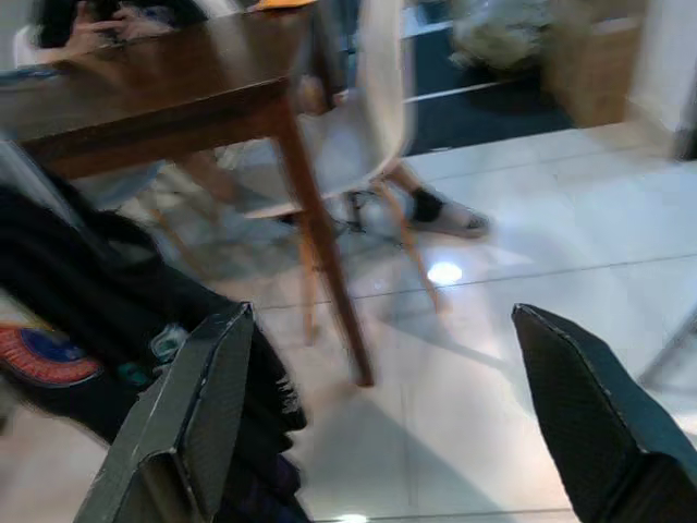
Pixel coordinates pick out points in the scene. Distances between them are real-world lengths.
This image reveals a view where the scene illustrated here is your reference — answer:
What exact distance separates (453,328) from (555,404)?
3.305ft

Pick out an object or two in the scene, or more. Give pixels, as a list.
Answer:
- black garment (104, 317)

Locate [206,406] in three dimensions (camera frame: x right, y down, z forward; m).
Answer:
(-0.025, 0.027, 0.077)

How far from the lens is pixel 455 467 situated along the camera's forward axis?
2.724 feet

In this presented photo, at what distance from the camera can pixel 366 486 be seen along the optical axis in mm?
841

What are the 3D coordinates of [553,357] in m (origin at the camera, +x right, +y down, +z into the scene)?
(0.043, 0.021, 0.091)

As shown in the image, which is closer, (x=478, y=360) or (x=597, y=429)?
(x=597, y=429)

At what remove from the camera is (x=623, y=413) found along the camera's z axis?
7.1 centimetres

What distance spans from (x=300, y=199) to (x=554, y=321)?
0.62 metres

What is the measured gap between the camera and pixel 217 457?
3.21 inches

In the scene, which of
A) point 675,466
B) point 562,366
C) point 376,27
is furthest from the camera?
point 376,27

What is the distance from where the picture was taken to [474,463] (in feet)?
2.71

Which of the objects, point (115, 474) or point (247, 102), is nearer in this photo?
point (115, 474)

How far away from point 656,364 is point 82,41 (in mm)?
1464

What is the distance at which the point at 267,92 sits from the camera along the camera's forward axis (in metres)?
0.59

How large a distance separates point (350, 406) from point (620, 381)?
0.94 meters

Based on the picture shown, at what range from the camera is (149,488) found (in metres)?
0.07

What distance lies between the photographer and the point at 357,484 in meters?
0.85
